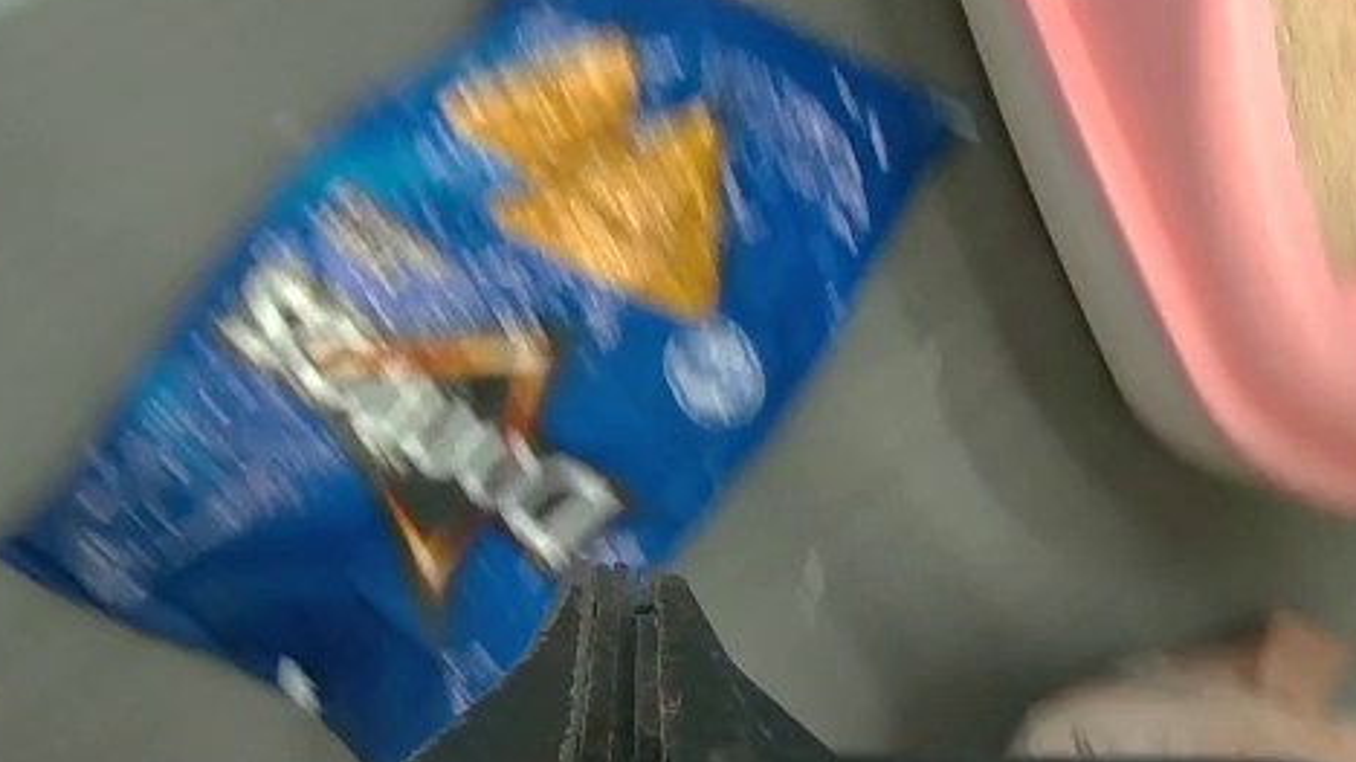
Width of the bag at pixel <508, 328> please. Answer: 16.5 cm
what length is the bag at pixel <508, 328> Answer: 27.2 cm
